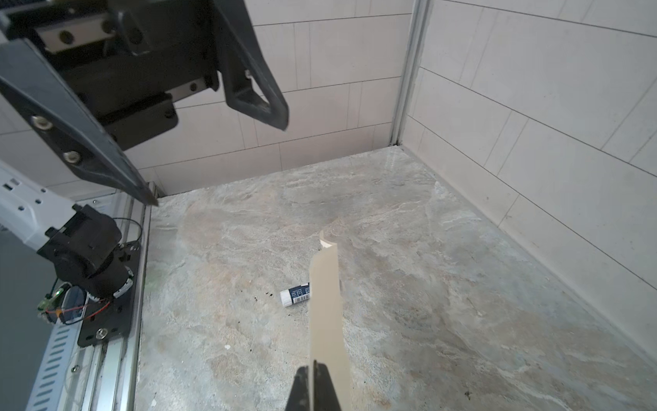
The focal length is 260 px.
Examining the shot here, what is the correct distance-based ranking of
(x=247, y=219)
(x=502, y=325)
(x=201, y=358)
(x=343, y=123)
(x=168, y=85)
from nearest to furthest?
(x=168, y=85), (x=201, y=358), (x=502, y=325), (x=247, y=219), (x=343, y=123)

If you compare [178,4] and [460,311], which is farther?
[460,311]

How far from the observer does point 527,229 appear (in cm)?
56.6

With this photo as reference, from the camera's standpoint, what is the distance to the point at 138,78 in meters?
0.164

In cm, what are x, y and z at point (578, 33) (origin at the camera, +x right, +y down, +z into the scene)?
(38.1, -24.3, 45.8)

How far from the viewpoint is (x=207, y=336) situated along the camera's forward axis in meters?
0.388

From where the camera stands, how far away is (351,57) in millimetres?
719

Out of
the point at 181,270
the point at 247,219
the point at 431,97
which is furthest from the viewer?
the point at 431,97

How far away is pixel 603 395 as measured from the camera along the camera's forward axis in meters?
0.360

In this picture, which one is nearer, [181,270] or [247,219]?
[181,270]

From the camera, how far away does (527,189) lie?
557 mm

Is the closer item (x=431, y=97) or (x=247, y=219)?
(x=247, y=219)

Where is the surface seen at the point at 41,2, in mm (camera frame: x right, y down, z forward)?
(-139, -92, 127)

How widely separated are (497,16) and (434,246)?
0.431 meters

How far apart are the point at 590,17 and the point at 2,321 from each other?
1025 millimetres

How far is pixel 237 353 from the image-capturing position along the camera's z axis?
372 millimetres

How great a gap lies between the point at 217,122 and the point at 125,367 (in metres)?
0.527

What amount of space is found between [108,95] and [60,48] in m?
0.027

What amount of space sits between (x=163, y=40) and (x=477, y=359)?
49.7 cm

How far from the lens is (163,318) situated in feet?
1.325

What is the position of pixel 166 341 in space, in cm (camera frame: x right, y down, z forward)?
(-25.6, 20.1, 37.7)

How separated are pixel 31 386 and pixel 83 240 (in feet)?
0.675

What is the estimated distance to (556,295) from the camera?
1.557 ft
